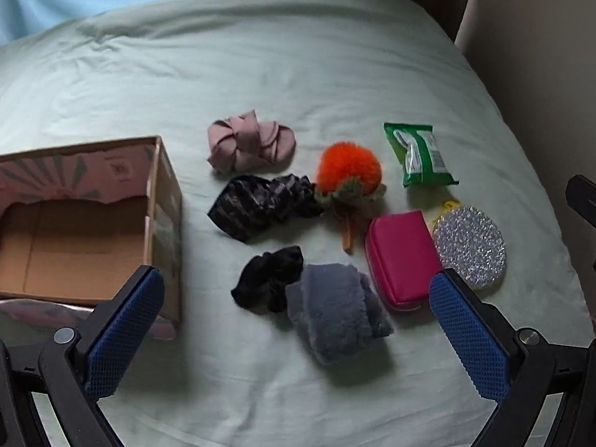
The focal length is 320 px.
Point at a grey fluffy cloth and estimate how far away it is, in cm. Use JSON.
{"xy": [334, 312], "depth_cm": 23.2}
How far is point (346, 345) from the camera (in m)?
0.226
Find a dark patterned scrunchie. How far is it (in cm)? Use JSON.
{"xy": [260, 205], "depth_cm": 32.3}
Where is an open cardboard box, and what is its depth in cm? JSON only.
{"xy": [64, 230], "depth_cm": 31.0}
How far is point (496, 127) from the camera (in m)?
0.454
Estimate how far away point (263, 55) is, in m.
0.518
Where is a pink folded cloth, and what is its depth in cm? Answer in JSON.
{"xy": [250, 141], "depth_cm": 36.7}
